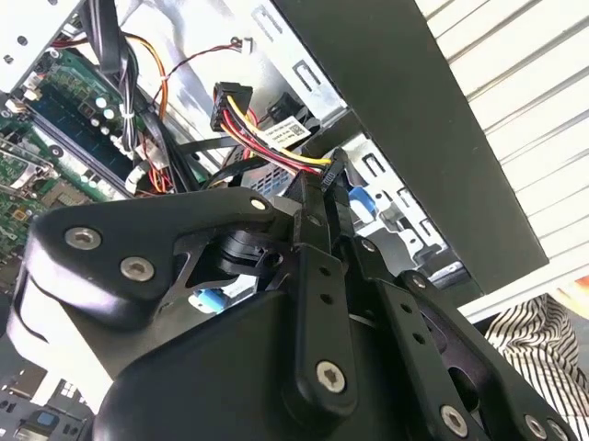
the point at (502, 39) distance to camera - 284 mm
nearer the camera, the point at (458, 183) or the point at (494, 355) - the point at (494, 355)
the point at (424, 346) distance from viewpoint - 81 mm
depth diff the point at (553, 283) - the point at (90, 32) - 277 mm
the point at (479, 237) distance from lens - 172 mm
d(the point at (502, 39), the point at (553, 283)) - 315 mm
